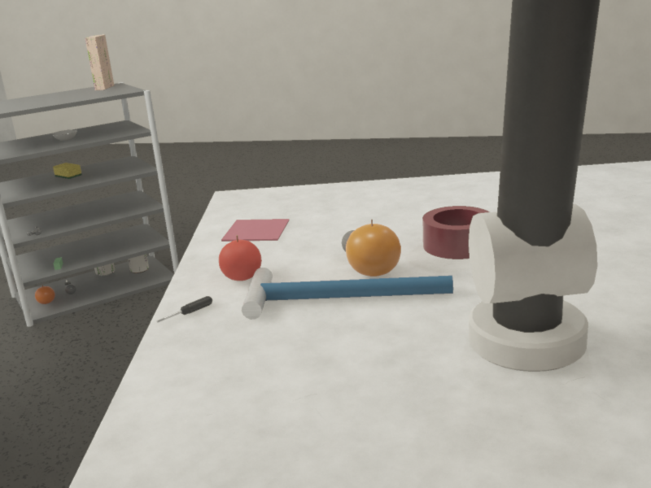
[INFO] Distance (the screwdriver near (191,307), point (246,309)): 83 mm
[INFO] depth order the tile near (256,229) vs the hammer near (337,289) - farther: the tile
[INFO] Distance (the tile near (256,229), the hammer near (337,289)): 328 mm
[INFO] the screwdriver near (191,307) camera distance: 955 mm
[INFO] farther of point (91,388) and point (627,242): point (91,388)
[INFO] distance point (431,348) to point (379,301): 142 mm
[INFO] farther one between point (379,301) and point (431,348): point (379,301)
[INFO] closest to lens, point (385,251) or point (267,220): point (385,251)
